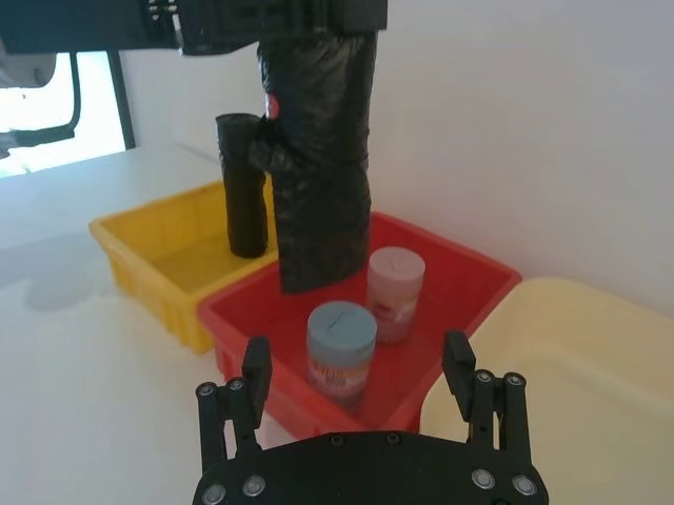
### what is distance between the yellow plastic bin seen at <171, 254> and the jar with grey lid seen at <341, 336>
The distance is about 29.0 cm.

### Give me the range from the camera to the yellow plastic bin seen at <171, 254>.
I'd estimate 49.0 cm.

